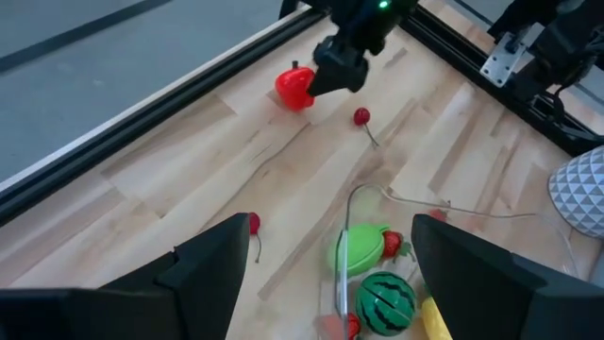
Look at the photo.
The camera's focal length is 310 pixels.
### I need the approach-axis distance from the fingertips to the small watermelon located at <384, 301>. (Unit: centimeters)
14.3 cm

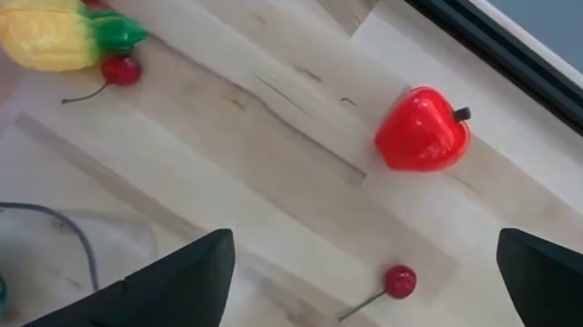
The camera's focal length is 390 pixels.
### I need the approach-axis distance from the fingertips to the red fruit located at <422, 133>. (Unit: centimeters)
14.6 cm

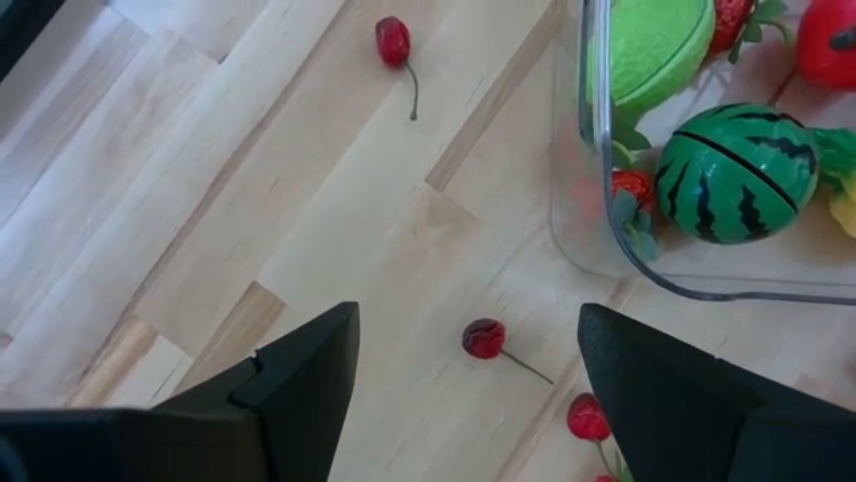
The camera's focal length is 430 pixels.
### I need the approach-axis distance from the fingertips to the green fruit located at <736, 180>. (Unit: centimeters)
7.7 cm

